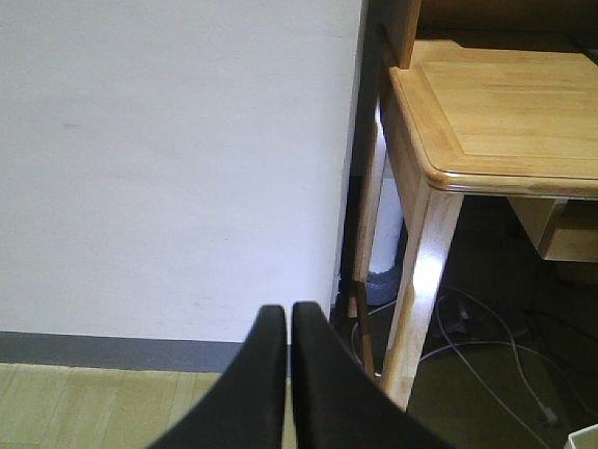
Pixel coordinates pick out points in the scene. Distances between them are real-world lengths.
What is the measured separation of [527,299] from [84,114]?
123.5cm

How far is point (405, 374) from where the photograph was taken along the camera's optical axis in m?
0.76

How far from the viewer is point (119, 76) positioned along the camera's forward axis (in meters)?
0.77

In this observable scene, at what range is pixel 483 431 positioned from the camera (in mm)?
1132

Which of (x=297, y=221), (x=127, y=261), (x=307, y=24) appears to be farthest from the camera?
(x=127, y=261)

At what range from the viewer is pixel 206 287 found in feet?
3.40

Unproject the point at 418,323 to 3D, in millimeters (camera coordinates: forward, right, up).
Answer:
(699, 160, -133)

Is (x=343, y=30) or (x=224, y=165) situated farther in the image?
(x=224, y=165)

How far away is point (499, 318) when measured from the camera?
1400mm

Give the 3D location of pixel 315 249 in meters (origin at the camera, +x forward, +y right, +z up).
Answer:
(0.973, 0.030, -0.048)

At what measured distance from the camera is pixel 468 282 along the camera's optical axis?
4.954 feet

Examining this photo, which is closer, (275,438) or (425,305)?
(275,438)

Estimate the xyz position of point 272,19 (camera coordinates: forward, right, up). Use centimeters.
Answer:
(72.0, -3.7, 29.0)

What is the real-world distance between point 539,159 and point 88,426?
38.51 inches

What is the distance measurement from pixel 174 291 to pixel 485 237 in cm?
107.0

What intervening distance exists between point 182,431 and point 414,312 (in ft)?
2.11

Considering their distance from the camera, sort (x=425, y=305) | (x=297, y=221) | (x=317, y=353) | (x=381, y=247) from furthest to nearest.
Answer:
(x=381, y=247) > (x=297, y=221) > (x=425, y=305) > (x=317, y=353)

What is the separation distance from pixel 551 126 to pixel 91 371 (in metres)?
1.04

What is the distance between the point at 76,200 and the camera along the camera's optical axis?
91.0 centimetres

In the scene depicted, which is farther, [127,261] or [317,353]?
[127,261]

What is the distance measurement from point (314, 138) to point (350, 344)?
0.62 meters

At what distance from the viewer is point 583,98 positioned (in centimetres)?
69.4

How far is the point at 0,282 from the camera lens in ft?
3.40
